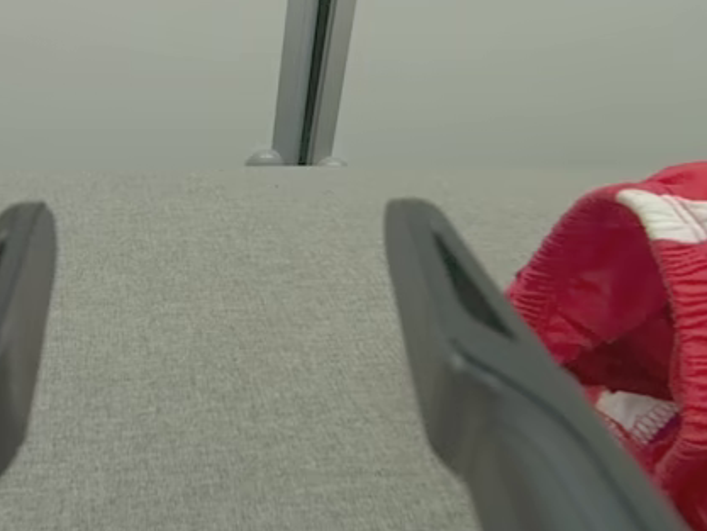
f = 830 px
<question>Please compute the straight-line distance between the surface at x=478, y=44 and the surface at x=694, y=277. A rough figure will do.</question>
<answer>605 millimeters</answer>
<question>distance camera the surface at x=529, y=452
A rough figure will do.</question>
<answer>74 millimeters</answer>
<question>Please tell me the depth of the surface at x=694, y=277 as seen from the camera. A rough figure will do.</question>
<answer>254 millimeters</answer>
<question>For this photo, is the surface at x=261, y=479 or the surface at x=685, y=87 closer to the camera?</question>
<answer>the surface at x=261, y=479</answer>
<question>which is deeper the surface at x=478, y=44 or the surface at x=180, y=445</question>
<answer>the surface at x=478, y=44</answer>
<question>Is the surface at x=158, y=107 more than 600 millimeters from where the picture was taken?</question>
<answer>yes</answer>
